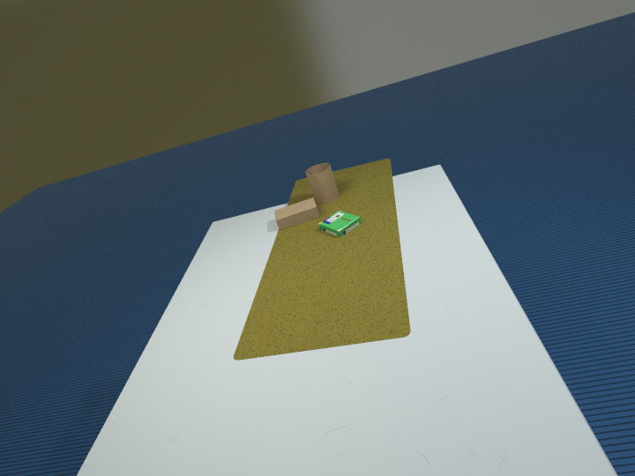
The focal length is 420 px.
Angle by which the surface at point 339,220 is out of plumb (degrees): 89°
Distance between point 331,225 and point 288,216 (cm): 10.9 centimeters
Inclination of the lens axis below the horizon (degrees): 28°
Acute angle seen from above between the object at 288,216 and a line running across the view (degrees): 8°
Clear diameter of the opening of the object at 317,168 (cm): 5.4 centimeters
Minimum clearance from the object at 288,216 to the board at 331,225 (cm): 4.3 centimeters
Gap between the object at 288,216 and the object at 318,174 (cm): 1.3 centimeters
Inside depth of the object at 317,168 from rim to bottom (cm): 6.6 centimeters
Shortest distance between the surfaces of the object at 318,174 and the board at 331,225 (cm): 7.9 centimeters
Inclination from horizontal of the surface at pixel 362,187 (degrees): 0°
